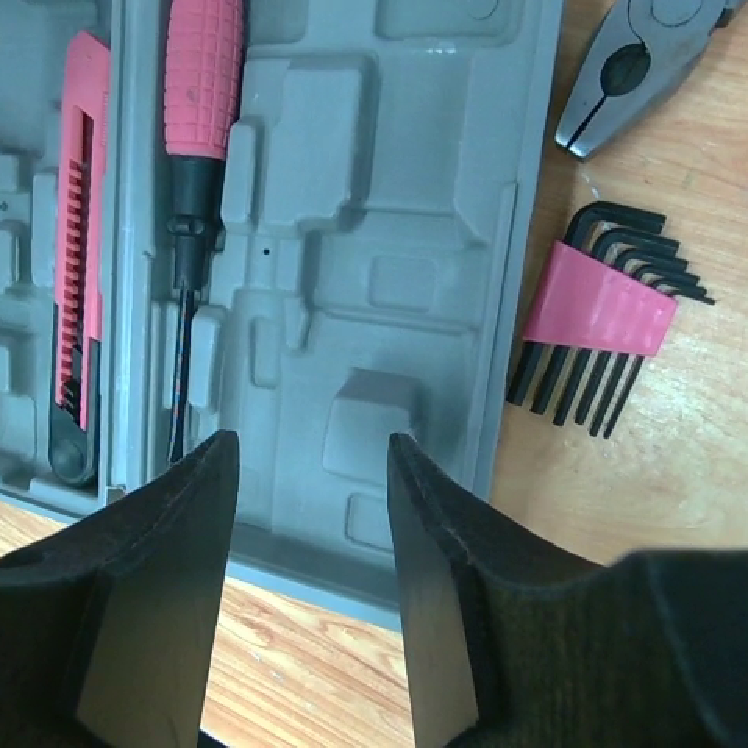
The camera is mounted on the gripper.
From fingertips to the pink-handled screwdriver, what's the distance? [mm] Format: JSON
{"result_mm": 123}
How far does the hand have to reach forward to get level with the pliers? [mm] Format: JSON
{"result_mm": 69}
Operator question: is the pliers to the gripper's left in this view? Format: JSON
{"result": false}
